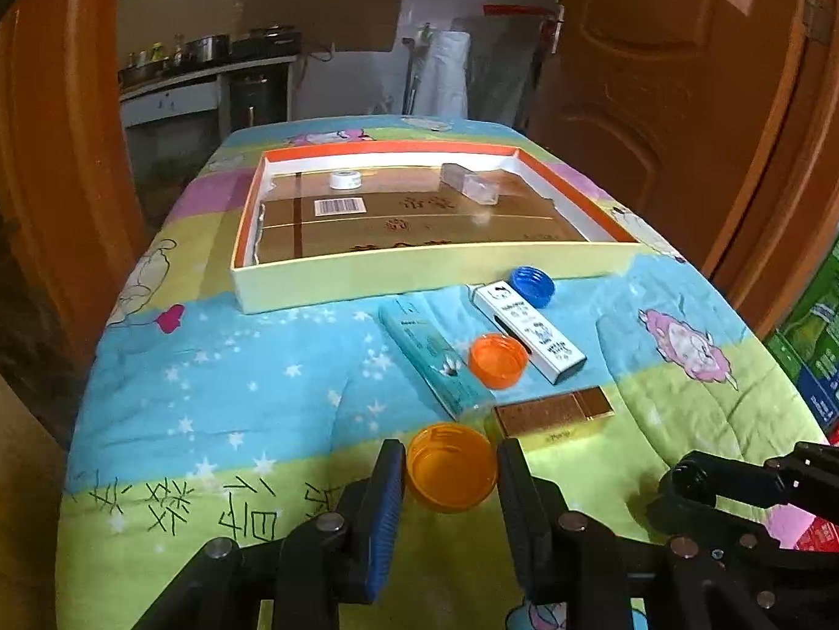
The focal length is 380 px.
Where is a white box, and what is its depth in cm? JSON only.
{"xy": [534, 331], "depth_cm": 21.2}
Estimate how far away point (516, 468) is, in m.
0.104
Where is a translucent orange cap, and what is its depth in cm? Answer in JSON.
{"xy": [452, 470], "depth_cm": 11.8}
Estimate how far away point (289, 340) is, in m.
0.191
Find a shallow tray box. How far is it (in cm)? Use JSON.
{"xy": [395, 282], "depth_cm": 22.5}
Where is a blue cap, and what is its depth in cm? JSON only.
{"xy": [531, 285], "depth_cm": 24.3}
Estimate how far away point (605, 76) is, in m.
0.700
